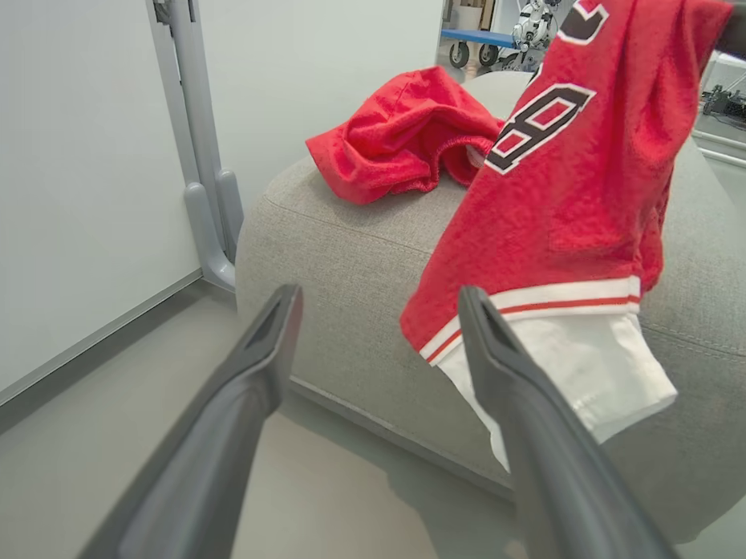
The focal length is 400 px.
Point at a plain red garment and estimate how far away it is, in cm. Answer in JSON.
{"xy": [419, 121], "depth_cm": 34.4}
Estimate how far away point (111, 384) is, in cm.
56.2
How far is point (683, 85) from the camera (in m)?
0.176
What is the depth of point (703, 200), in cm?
39.4
